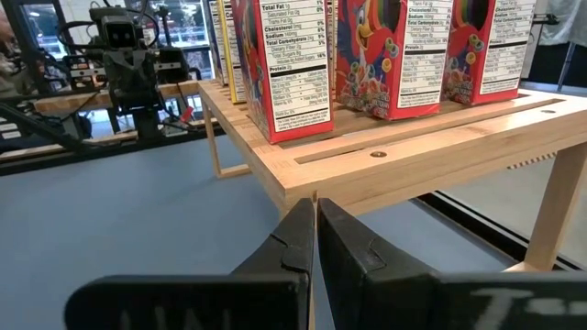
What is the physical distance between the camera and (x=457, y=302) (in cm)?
3.4

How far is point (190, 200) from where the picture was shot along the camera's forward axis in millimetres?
475

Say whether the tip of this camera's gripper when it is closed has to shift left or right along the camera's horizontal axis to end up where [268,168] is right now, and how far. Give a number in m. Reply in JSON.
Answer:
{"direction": "left", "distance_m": 0.021}

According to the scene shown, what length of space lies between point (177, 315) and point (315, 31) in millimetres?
178

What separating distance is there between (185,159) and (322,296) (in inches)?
18.05

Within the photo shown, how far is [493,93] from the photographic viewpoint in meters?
0.243

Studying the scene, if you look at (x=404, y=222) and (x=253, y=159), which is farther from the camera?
(x=404, y=222)

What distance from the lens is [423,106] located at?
0.212 metres

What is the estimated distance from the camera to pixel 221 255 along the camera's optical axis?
1.148 feet

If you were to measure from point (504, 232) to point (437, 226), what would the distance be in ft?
0.251

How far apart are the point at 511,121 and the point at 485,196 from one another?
313mm

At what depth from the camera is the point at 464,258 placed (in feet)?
1.133

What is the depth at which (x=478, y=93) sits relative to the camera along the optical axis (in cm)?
23.8

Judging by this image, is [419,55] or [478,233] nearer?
[419,55]

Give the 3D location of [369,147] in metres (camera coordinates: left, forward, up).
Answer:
(-0.043, 0.163, 0.009)

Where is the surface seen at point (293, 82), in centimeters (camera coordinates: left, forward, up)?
(-0.2, 18.0, 5.0)

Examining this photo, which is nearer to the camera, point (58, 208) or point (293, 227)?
point (293, 227)

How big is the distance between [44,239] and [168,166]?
0.796 feet

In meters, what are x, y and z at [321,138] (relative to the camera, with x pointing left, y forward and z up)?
(-0.019, 0.179, 0.015)

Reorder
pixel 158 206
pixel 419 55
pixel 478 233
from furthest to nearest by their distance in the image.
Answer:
1. pixel 158 206
2. pixel 478 233
3. pixel 419 55

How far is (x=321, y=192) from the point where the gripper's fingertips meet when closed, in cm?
2.2

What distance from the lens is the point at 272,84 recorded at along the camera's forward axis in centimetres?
17.6

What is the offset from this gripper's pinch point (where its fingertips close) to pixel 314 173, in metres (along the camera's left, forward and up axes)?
(0.000, 0.025, 0.014)

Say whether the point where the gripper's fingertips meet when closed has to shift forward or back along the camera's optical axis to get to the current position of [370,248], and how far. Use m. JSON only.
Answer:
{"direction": "back", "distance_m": 0.042}

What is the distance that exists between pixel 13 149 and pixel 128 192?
0.437m

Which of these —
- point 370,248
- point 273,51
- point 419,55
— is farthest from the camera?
point 419,55

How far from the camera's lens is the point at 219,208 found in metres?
0.449
